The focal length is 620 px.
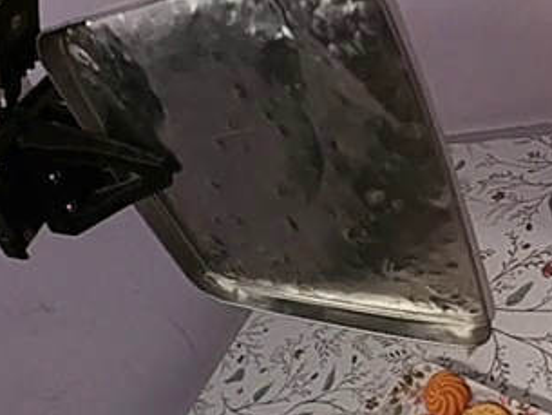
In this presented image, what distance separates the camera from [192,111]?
258mm

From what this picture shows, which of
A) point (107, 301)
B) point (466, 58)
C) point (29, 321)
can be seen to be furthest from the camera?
point (107, 301)

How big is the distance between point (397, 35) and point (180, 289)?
680 millimetres

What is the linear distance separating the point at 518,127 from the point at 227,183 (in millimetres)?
484

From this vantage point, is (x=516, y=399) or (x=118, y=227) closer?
(x=516, y=399)

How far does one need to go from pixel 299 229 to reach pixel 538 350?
0.290 meters

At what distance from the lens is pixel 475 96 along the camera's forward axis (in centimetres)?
68.0

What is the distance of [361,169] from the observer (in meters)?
0.224

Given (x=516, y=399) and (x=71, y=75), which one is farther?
(x=516, y=399)

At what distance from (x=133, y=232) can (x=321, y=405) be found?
334 mm

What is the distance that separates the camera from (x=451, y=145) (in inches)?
28.58

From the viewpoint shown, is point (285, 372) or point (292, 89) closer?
point (292, 89)

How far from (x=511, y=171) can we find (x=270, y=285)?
39.4 cm

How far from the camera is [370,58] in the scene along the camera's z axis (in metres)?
0.184

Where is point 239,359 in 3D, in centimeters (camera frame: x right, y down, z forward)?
(-4.6, 18.4, 73.5)

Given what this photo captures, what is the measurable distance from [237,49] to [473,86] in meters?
0.518

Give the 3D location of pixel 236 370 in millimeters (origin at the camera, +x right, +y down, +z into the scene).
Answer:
(-49, 194, 722)

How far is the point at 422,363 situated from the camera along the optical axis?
0.529 metres

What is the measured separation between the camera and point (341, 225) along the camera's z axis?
0.839 ft

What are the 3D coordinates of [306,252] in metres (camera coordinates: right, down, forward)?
(0.014, 0.021, 0.286)

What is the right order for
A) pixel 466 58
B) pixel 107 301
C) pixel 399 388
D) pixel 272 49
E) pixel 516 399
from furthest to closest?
1. pixel 107 301
2. pixel 466 58
3. pixel 399 388
4. pixel 516 399
5. pixel 272 49

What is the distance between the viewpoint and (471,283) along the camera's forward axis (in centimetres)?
23.5

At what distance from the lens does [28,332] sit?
27.34 inches
